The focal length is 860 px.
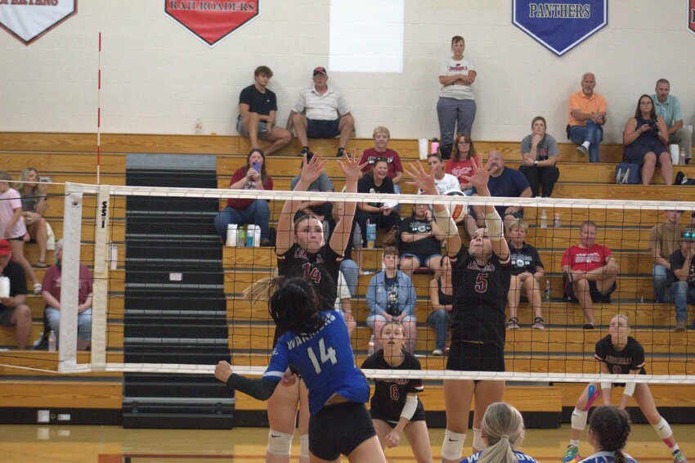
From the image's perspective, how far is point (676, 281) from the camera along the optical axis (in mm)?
11195

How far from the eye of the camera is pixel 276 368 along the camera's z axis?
4.93 meters

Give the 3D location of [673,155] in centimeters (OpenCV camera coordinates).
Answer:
(539, -127, 1420)

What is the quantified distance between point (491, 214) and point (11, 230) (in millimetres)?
7337

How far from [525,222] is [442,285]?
3319 mm

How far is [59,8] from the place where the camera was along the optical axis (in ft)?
47.5

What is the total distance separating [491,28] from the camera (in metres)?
15.0

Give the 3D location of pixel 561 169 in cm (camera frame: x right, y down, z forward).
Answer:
(348, -101, 1396)

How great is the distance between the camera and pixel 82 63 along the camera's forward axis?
14469 millimetres

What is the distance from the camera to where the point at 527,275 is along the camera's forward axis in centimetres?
1095

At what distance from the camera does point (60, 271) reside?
34.6 ft

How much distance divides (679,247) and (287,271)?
23.6 feet

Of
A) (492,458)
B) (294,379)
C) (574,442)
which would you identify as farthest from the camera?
(574,442)

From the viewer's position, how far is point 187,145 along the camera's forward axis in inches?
566

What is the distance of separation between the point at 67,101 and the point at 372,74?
5.19 m

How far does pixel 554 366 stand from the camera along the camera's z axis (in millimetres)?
10461

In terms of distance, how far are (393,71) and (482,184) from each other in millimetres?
8695

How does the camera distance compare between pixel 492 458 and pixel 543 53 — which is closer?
pixel 492 458

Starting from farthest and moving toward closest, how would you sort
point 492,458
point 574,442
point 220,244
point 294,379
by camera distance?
point 220,244, point 574,442, point 294,379, point 492,458

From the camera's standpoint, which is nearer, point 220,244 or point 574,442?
point 574,442

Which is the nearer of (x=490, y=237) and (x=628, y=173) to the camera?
(x=490, y=237)

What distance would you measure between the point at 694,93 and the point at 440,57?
4557mm

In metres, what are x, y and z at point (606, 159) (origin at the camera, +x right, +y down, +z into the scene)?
(4.49, -1.26, 14.88)
